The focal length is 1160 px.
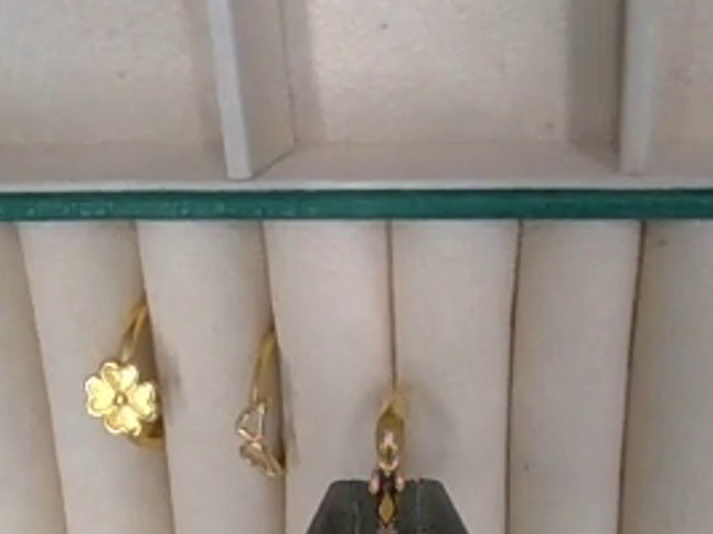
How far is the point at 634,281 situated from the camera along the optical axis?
5.78 inches

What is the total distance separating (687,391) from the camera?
14.9 centimetres

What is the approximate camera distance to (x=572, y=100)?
5.93 inches

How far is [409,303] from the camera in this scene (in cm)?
15.0

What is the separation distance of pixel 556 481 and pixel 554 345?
2.0 centimetres

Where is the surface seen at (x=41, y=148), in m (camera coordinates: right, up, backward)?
(-0.042, 0.016, -0.160)

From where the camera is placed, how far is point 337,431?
0.158 metres

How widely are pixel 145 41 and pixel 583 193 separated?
6.1 cm

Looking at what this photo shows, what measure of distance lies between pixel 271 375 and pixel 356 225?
0.024 m

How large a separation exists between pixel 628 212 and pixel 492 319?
2.3 cm

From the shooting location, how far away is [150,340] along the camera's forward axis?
0.514ft

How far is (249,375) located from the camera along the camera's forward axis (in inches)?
6.17

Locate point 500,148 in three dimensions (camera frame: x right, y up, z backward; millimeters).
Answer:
(19, 15, -150)

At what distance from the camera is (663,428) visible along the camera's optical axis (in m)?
0.152

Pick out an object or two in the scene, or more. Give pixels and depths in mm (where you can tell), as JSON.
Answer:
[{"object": "thin gold ring", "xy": [391, 436]}, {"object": "green box", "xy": [449, 204], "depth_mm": 142}]
